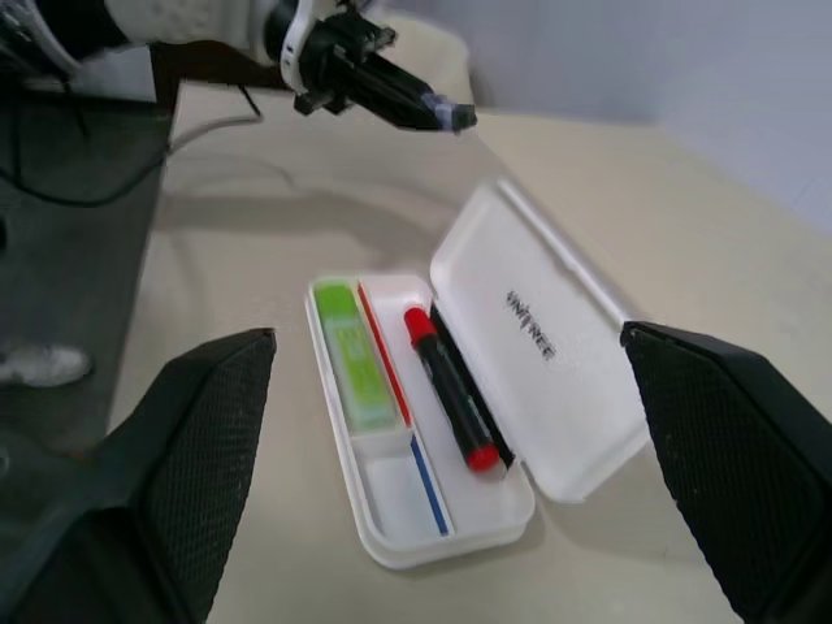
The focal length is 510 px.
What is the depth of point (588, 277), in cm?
25.7
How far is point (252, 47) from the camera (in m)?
0.348
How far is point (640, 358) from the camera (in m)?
0.097
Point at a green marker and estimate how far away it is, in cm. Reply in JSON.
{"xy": [365, 395], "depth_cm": 28.0}
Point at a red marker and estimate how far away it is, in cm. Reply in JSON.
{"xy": [472, 434], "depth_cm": 26.3}
